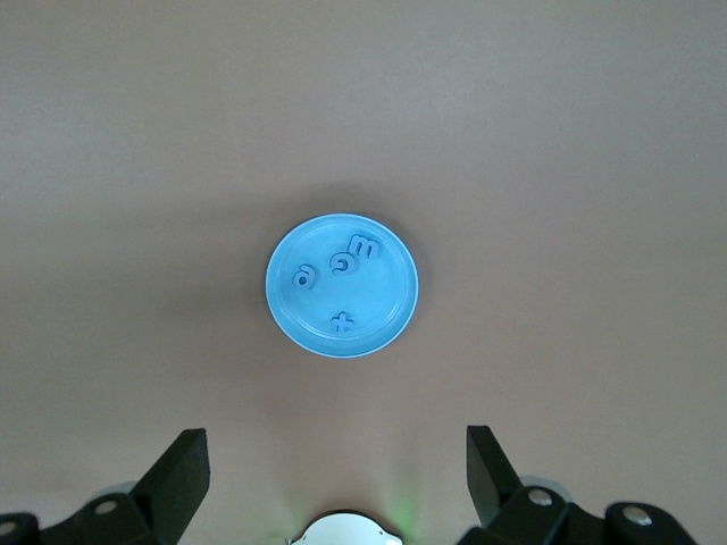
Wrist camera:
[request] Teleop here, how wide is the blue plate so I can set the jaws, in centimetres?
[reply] Approx. 19.6 cm.
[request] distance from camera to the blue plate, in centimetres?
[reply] Approx. 58.9 cm.
